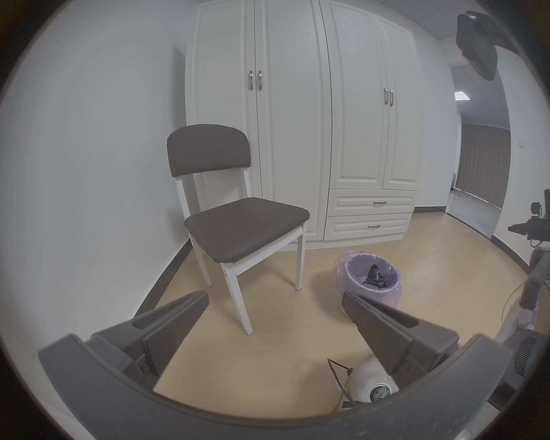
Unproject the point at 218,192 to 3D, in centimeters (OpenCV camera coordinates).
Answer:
(-32.6, -16.9, 82.5)

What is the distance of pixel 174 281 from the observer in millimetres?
768

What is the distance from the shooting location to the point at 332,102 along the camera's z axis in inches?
24.99

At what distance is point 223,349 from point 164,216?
79.4 centimetres

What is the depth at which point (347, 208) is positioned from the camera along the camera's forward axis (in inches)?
35.68

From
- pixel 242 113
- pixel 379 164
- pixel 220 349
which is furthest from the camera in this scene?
pixel 379 164

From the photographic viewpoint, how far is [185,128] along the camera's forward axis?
0.47 metres

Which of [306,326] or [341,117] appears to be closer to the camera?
[306,326]

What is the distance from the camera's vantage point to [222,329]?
0.53 metres

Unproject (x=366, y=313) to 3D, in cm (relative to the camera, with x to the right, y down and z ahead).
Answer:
(4.2, 4.2, 5.4)

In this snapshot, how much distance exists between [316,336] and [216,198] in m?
0.86

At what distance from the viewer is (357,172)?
31.72 inches

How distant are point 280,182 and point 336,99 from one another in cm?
57.0

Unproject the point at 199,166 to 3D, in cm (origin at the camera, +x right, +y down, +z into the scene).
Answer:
(-30.6, -22.4, 54.1)

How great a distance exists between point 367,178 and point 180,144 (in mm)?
1007

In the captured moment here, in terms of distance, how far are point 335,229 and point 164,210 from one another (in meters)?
1.12

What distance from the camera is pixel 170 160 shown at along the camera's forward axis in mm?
465

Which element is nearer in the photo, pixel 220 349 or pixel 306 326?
pixel 220 349

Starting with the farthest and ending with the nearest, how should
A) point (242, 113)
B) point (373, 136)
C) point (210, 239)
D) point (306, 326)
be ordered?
point (373, 136)
point (242, 113)
point (306, 326)
point (210, 239)

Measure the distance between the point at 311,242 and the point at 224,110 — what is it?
965 mm

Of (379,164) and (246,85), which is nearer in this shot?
(246,85)

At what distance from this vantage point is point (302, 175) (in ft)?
2.65

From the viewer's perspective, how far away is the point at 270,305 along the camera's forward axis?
65.2cm
